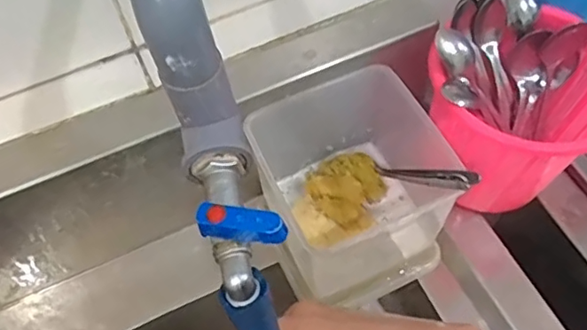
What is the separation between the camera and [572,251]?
1.817 feet

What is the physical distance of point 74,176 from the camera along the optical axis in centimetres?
43.5

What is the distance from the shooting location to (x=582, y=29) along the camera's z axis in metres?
0.488

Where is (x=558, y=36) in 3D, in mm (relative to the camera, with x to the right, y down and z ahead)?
(230, -112, 496)

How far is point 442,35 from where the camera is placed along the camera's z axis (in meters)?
0.460

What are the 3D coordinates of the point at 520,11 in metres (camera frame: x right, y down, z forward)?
(0.205, -0.139, 0.515)

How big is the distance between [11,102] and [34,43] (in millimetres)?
55

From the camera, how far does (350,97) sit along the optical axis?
51.9 cm

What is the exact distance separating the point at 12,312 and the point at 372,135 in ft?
1.266

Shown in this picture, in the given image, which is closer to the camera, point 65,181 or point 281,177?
point 65,181

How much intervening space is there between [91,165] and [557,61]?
0.405 metres

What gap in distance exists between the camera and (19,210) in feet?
1.425

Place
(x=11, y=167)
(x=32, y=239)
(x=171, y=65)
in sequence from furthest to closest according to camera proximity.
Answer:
1. (x=32, y=239)
2. (x=11, y=167)
3. (x=171, y=65)

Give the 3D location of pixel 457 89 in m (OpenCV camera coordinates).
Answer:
(0.134, -0.062, 0.466)

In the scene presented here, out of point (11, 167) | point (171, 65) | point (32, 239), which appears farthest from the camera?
point (32, 239)

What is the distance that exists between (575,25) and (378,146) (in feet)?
0.664

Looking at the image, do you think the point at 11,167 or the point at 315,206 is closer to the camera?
the point at 11,167

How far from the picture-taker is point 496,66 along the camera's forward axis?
51.8cm

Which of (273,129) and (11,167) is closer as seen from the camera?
(11,167)

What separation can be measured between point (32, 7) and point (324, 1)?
0.306 meters

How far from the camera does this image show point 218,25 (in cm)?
49.9

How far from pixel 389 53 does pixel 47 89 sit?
28.5 centimetres

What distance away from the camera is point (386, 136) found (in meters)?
0.550
